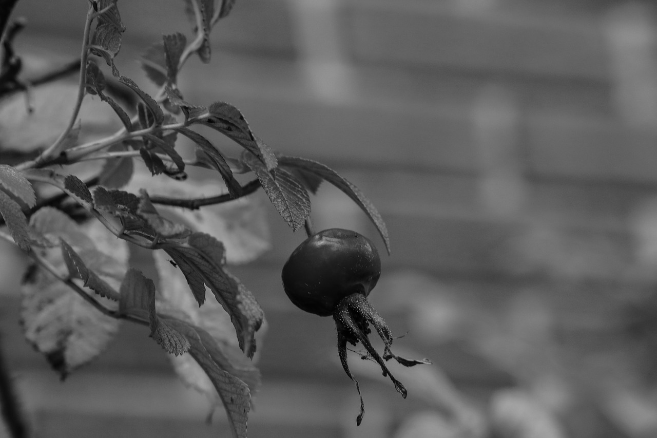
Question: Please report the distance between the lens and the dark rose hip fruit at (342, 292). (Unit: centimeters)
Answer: About 27.1 cm.

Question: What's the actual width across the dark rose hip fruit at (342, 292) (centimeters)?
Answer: About 1.9 cm.

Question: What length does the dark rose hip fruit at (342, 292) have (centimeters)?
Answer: About 4.3 cm.

